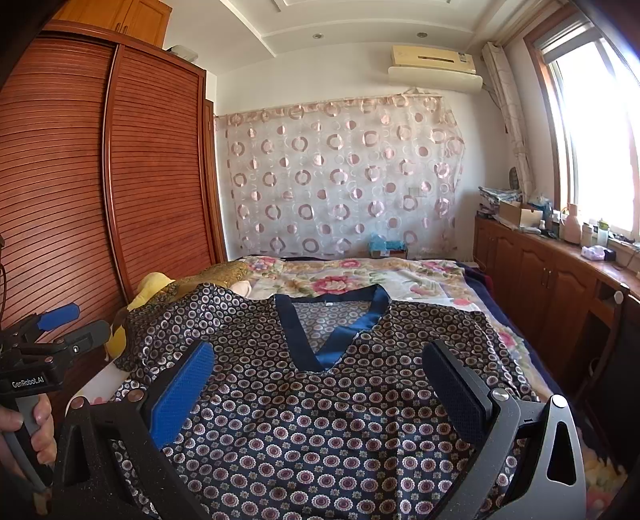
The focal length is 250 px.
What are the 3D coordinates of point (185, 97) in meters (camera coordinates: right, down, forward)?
(-0.676, -0.888, 0.917)

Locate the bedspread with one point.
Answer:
(340,280)

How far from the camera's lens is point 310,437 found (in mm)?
176

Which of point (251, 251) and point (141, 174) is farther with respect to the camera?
point (251, 251)

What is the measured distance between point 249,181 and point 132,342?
6.775 feet

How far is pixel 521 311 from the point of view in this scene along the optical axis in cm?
120.1

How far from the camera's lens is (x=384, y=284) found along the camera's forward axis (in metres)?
1.240

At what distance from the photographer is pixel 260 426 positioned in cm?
19.0

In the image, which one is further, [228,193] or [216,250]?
[228,193]

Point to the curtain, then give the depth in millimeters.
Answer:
(340, 180), 1984 millimeters

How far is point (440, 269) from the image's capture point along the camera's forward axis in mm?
1366

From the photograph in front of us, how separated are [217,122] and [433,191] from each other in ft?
6.789

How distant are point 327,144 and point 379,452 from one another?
212.5 centimetres

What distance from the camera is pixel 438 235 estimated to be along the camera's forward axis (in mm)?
1958

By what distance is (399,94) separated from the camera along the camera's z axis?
166.9cm

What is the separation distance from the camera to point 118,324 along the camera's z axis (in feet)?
1.650

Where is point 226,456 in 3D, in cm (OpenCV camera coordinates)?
(-7.7, 15.7, 16.0)

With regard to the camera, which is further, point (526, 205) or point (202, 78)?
point (526, 205)

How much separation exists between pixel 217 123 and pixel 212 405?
2.463 m
